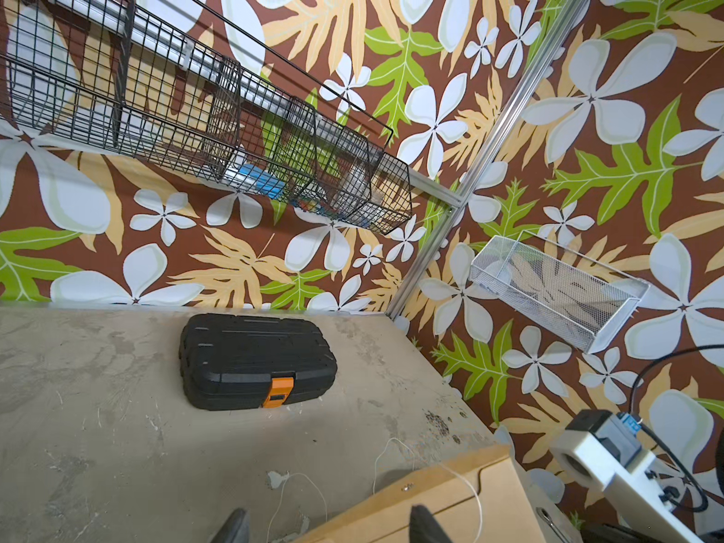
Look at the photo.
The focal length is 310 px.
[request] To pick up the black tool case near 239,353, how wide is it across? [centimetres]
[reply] Around 13.6 cm
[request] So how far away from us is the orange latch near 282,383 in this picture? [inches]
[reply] Around 17.6 in
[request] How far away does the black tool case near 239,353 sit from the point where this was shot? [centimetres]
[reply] Around 43.6 cm
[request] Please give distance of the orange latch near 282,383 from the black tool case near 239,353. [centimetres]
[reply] Around 7.4 cm
